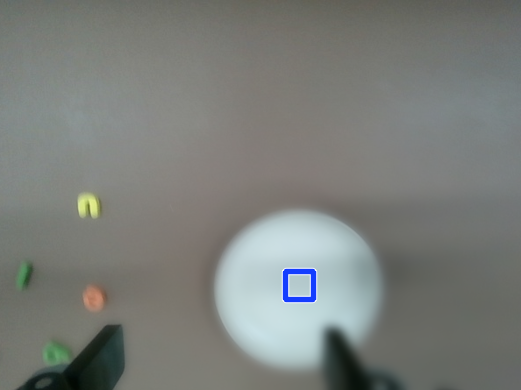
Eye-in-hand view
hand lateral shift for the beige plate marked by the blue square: right by 7.7 cm
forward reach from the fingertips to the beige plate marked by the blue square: 25.4 cm
